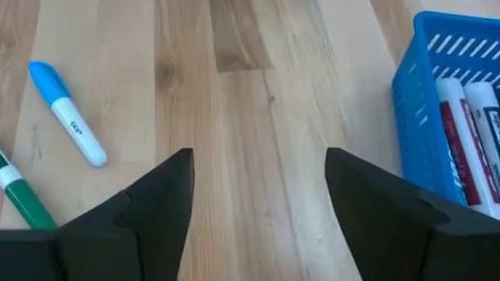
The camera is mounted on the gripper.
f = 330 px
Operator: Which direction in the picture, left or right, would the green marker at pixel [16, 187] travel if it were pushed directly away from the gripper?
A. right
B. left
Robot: B
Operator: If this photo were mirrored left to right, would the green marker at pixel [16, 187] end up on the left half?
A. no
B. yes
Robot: A
